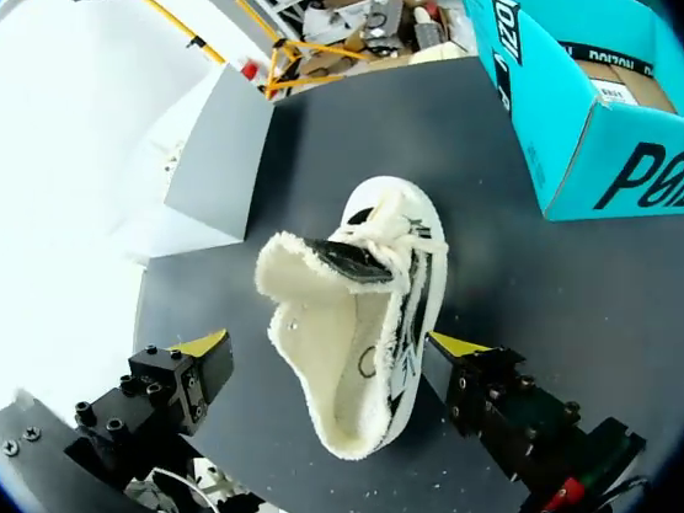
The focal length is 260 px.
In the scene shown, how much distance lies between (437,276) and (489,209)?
0.092m

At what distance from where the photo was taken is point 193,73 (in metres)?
1.309

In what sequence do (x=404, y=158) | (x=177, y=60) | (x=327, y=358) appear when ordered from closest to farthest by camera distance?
(x=327, y=358), (x=404, y=158), (x=177, y=60)

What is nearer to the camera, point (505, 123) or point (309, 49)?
point (505, 123)

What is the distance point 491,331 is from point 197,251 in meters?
0.465

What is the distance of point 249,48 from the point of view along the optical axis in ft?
5.008

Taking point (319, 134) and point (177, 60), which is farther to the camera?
point (177, 60)

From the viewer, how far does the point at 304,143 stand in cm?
36.8

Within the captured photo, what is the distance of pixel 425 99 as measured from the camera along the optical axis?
0.290 metres

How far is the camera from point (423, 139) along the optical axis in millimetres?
276

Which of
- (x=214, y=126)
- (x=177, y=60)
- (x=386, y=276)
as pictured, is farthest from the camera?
(x=177, y=60)

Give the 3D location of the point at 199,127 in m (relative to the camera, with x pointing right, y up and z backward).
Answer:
(-0.197, 0.180, -0.292)

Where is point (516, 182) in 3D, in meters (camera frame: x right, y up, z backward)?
(0.177, 0.072, -0.213)

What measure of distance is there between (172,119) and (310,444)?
674mm

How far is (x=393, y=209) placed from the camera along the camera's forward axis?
0.626ft

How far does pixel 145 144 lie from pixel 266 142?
41.2cm

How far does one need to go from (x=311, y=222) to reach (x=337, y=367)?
183 mm

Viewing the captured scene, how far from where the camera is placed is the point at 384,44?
45.41 inches

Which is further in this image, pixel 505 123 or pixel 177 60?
pixel 177 60

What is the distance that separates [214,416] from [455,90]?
58.5 centimetres

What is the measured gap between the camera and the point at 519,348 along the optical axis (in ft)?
0.582

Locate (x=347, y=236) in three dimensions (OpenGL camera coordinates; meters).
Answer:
(0.004, 0.014, -0.187)

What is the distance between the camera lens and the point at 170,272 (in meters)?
0.465
